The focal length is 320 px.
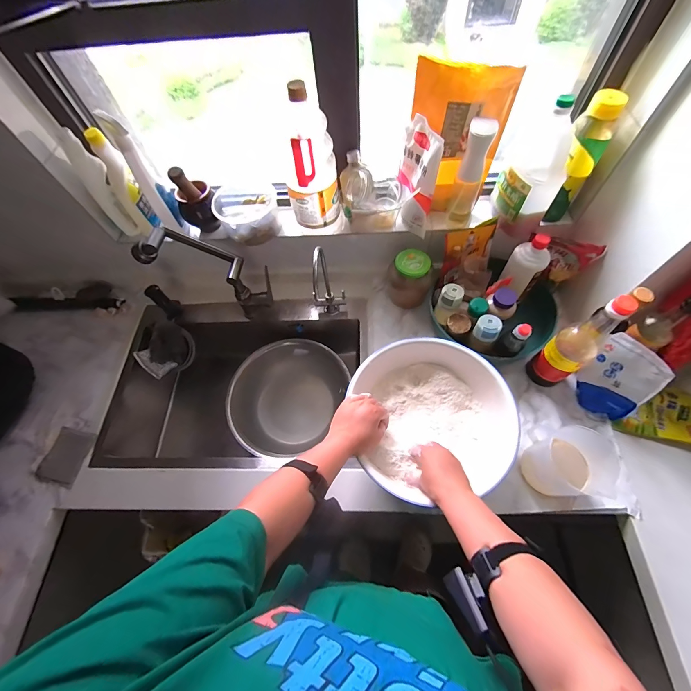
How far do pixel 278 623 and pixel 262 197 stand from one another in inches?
32.11

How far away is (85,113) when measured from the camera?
2.216ft

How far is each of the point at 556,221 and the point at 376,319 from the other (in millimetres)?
484

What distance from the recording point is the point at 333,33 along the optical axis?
54.0cm

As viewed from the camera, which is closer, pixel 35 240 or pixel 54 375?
pixel 54 375

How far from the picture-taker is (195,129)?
1008 millimetres

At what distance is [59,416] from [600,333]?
3.782 feet

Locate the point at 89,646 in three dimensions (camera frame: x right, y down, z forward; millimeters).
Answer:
(-164, 192, 204)

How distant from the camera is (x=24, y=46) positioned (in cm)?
54.7

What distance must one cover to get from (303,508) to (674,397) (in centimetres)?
80.7

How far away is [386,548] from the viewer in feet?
4.092

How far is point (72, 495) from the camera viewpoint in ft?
2.268

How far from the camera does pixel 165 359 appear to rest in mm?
865

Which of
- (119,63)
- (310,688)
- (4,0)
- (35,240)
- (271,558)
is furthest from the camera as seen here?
(35,240)

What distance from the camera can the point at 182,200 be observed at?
2.377 feet

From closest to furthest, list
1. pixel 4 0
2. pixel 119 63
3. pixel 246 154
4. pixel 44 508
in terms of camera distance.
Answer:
pixel 4 0
pixel 44 508
pixel 119 63
pixel 246 154

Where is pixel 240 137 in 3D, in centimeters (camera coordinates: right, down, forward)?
(-35.9, -70.8, 108.9)

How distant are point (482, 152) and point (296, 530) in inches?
28.43

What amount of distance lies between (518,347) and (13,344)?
1.289 metres

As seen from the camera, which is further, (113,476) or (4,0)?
(113,476)

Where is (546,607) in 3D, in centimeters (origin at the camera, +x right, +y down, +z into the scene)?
(19.9, 25.9, 31.7)

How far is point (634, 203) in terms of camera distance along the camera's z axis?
2.069 feet

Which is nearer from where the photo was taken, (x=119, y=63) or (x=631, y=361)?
(x=631, y=361)
